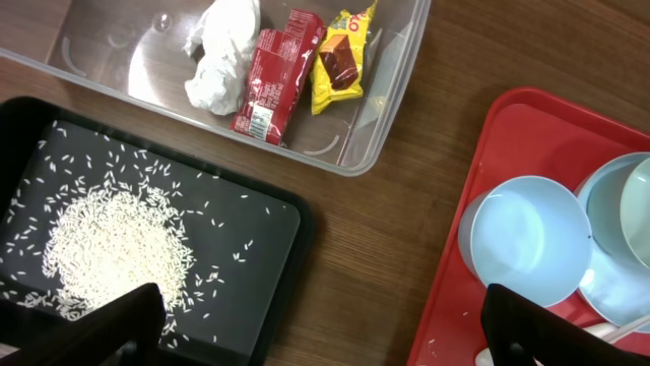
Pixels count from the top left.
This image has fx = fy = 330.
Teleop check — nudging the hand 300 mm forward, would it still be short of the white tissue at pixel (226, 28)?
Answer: Nope
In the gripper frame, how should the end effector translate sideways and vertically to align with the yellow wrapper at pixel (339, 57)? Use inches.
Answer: Right by 0.5 in, up by 1.8 in
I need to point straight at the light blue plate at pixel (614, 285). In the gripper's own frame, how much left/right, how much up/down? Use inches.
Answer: Right by 12.1 in, down by 7.0 in
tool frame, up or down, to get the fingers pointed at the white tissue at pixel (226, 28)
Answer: Up
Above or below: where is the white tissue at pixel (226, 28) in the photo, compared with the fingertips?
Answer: Above
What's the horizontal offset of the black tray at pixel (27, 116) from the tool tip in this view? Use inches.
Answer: Left by 10.1 in
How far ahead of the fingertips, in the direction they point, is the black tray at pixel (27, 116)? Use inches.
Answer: Roughly 8.1 in
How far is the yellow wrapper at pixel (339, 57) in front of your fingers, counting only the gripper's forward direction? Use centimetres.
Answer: Roughly 23.1 cm
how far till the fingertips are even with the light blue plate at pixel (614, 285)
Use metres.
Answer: Roughly 0.195 m
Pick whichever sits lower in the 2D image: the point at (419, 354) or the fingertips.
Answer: The point at (419, 354)
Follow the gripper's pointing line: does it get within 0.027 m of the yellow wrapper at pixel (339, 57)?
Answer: Nope
